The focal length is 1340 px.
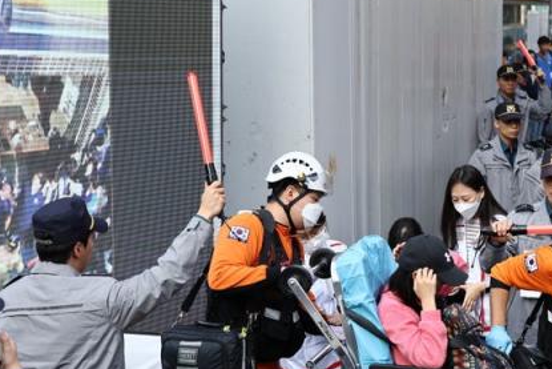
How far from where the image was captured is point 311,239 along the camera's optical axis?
23.0 feet

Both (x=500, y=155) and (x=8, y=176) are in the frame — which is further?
(x=500, y=155)

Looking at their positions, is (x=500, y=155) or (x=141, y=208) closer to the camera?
(x=141, y=208)

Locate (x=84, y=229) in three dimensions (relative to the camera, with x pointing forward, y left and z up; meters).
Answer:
(5.43, 0.76, -0.18)

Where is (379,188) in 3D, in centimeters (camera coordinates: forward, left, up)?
(923, -71, -3)

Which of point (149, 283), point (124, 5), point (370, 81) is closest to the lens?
point (149, 283)

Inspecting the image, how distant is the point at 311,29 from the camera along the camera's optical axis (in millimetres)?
7612

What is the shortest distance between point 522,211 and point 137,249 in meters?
2.51

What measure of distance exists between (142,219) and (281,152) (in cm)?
97

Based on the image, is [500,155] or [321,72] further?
[500,155]

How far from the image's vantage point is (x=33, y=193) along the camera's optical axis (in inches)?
289

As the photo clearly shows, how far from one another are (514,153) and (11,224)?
169 inches

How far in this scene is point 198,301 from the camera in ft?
24.2

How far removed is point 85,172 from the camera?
7.22m

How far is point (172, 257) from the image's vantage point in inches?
216

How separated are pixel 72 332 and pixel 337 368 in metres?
2.14

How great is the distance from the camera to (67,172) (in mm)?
7264

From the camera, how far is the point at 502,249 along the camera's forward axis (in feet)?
27.1

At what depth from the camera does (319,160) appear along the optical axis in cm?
778

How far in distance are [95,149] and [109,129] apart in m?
0.14

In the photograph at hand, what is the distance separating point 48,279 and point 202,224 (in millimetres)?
676

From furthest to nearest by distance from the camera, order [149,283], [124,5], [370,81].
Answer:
[370,81]
[124,5]
[149,283]

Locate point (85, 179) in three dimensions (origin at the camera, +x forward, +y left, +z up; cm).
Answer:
(722, 100, 3)
